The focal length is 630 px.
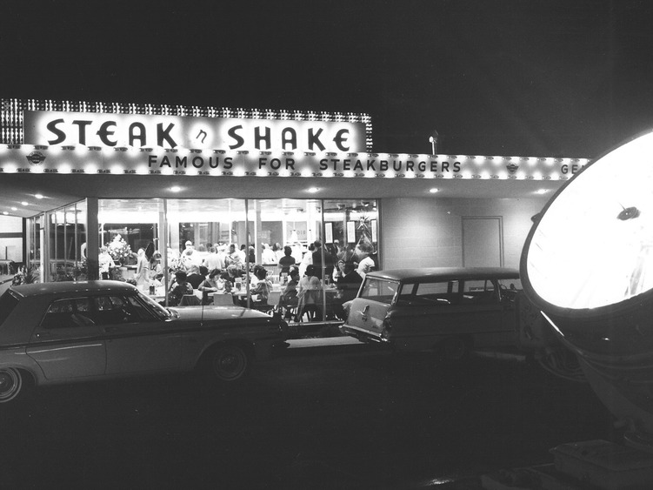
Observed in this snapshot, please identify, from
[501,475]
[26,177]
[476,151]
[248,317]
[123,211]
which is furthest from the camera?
[476,151]

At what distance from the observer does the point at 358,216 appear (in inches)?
612

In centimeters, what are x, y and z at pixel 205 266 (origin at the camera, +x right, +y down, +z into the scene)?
(-279, 50, 1438)

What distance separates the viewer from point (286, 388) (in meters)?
8.72

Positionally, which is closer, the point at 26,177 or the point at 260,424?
the point at 260,424

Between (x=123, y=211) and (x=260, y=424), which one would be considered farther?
(x=123, y=211)

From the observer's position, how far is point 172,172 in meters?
11.4

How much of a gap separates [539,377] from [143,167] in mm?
7467

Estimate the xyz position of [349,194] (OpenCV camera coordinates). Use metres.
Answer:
(0.54, -1.18, 14.78)

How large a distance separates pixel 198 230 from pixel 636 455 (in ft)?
41.8

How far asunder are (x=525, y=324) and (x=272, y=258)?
12244 millimetres

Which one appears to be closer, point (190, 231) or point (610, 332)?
point (610, 332)

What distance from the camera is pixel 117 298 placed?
8.50 meters

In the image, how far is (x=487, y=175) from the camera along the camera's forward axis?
1407 cm

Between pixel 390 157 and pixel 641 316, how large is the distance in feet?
34.5

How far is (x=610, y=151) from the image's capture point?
12.1 ft

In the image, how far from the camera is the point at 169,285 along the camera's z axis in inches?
569

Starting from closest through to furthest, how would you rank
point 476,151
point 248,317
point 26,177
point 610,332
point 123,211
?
point 610,332 < point 248,317 < point 26,177 < point 123,211 < point 476,151

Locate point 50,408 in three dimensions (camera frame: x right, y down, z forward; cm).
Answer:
(-344, 204, 767)

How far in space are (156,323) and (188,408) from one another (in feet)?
4.48

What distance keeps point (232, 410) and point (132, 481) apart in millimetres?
2356

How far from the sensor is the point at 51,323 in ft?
25.9

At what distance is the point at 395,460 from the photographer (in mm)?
5830
